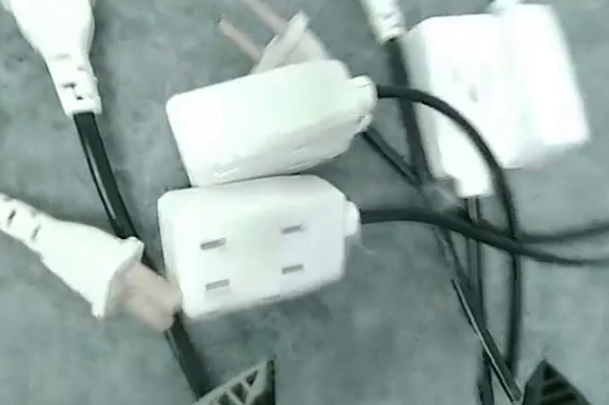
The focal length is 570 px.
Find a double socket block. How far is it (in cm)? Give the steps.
Position in the image: (258, 247)
Opposite edges: (163, 257), (359, 230)
Span in pixels = sqrt((359 - 163)^2 + (257 - 230)^2) = 198 px
Real span ≈ 5.1 cm
Distance = focal length * real span / span in pixels = 570 * 5.1 / 198 = 14.7 cm
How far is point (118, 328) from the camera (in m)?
0.149
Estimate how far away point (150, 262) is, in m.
0.153
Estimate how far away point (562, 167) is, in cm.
17.4
